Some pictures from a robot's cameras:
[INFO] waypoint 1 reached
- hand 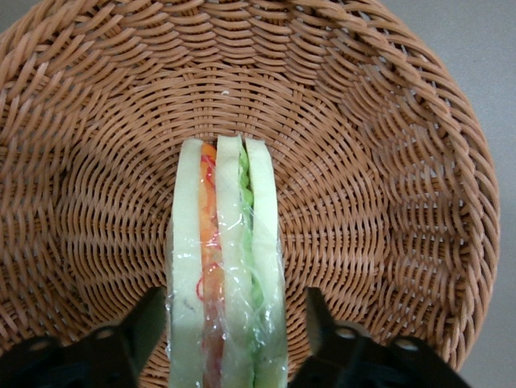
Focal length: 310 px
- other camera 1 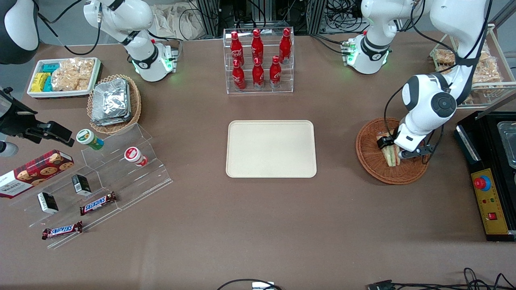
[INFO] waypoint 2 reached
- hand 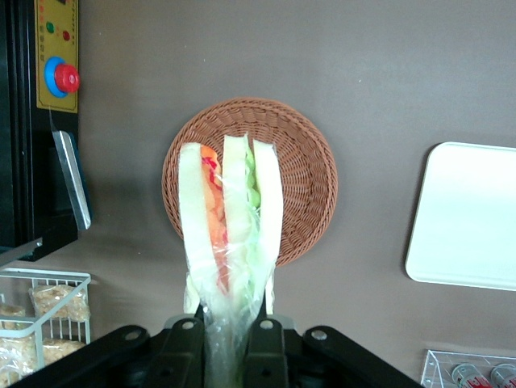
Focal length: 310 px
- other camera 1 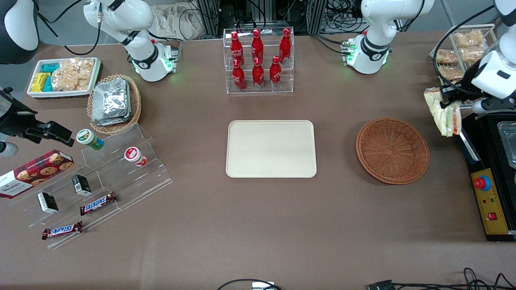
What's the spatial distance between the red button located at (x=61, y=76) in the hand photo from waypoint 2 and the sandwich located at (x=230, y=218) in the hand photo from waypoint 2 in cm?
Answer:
My estimate is 45.7 cm.
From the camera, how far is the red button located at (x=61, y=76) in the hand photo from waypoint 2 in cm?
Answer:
Close to 45.7 cm.
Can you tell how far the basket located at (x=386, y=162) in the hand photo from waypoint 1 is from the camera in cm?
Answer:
I'd say 18.3 cm.
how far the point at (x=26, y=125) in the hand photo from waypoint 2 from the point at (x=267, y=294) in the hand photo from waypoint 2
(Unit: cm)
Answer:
approx 44.8 cm
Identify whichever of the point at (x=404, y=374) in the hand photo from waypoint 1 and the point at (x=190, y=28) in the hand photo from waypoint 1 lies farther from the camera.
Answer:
The point at (x=190, y=28) in the hand photo from waypoint 1 is further away.
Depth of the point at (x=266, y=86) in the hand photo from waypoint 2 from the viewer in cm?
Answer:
Roughly 53.4 cm from the viewpoint.
